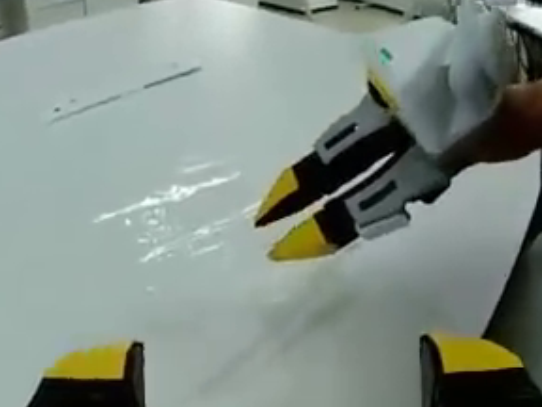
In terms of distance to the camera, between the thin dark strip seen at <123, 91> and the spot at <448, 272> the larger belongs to the thin dark strip seen at <123, 91>.
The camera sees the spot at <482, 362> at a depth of 3.5 in.
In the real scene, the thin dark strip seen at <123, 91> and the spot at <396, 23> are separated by 162.7 in, point to point.
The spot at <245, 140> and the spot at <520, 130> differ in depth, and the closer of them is the spot at <520, 130>.
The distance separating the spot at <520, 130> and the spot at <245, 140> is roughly 13.5 in.
